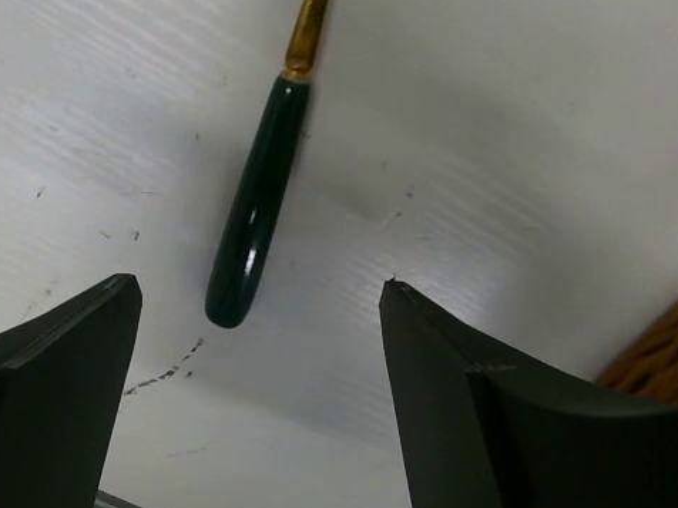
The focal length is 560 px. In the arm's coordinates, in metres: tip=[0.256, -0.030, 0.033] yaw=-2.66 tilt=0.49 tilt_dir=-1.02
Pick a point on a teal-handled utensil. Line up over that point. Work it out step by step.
Teal-handled utensil: pixel (265, 185)
Spot straight below the gripper: (259, 261)
Error right in the picture ≈ 0.002 m
Error up in the picture ≈ 0.024 m
Picture right, in the arm's axes = (cos(yaw), sin(yaw)) = (cos(-2.66), sin(-2.66)) = (-0.886, -0.463)
Picture up, in the arm's axes = (-sin(yaw), cos(yaw)) = (0.463, -0.886)
Move = error right · picture right + error up · picture up = 0.002 · (-0.886, -0.463) + 0.024 · (0.463, -0.886) = (0.009, -0.022) m
Target = tip + move = (0.256, -0.030) + (0.009, -0.022) = (0.265, -0.052) m
Length of the move = √(0.009² + (-0.022)²) = 0.024 m
Lined up to begin with (within 0.02 m)? 0.024 ≥ 0.02, so no
